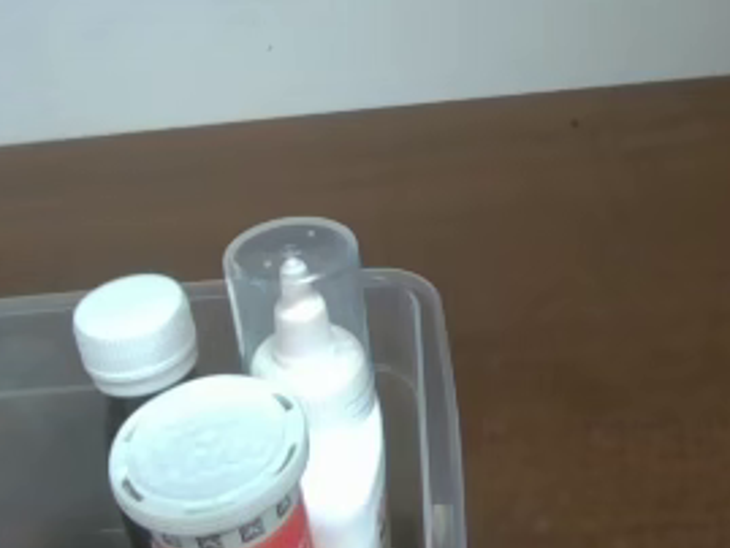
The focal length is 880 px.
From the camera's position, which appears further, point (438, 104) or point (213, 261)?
point (438, 104)

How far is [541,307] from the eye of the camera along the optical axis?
0.404m

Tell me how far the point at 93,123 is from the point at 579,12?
345mm

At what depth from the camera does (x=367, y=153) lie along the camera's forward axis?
557 millimetres

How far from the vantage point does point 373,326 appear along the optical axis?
26.4 centimetres

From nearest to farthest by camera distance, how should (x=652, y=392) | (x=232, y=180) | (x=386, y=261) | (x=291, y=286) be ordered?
(x=291, y=286)
(x=652, y=392)
(x=386, y=261)
(x=232, y=180)

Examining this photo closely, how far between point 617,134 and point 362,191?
0.539 ft

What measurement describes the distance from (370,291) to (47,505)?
14.7 centimetres

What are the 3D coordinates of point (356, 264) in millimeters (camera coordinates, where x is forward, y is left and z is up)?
(199, 2, 2)

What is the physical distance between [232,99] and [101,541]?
0.361 m

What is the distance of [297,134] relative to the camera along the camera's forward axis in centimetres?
59.3

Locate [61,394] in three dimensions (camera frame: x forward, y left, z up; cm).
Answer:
(28.9, 9.7, -3.8)

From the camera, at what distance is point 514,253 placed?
0.443 meters

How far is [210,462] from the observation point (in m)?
0.153

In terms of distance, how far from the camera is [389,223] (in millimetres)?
483

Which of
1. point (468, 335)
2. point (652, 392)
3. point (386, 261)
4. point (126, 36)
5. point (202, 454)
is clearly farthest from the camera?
point (126, 36)

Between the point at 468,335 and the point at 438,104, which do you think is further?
the point at 438,104

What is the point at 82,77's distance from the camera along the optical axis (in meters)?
0.607

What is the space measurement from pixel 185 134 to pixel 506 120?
222 millimetres

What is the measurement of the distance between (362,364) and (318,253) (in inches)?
1.12

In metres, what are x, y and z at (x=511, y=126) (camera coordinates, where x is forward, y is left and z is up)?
(0.567, -0.096, 0.097)

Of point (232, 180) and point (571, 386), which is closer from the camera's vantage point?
point (571, 386)

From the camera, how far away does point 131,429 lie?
163 millimetres
